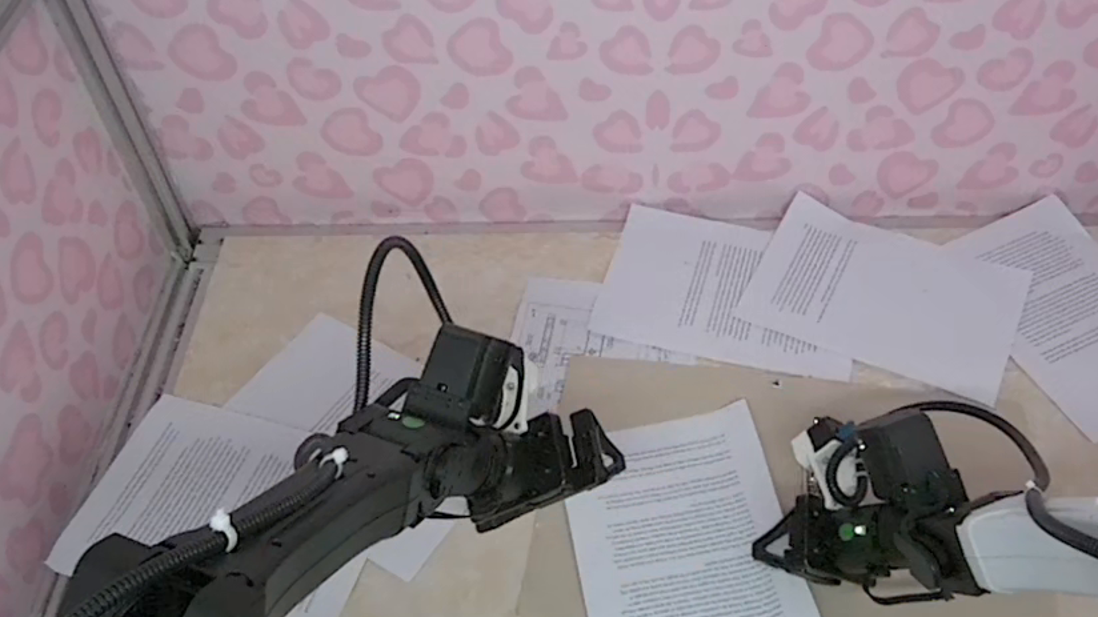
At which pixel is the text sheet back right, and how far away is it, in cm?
(1096, 329), 112.5 cm
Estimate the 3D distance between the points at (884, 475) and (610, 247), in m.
0.511
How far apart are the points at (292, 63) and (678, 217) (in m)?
0.486
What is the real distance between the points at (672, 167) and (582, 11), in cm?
23.3
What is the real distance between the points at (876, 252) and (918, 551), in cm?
53.7
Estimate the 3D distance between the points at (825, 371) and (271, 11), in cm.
70.4
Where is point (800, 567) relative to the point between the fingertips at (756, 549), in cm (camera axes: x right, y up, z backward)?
2.1, 1.1, 10.7
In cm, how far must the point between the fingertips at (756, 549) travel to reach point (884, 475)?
19.2
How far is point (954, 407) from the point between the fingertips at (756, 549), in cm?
22.9
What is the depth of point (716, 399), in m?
1.061
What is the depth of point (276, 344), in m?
1.116
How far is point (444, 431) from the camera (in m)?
0.679
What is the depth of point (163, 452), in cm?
103.2
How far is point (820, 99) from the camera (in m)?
1.130
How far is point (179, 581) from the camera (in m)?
0.491
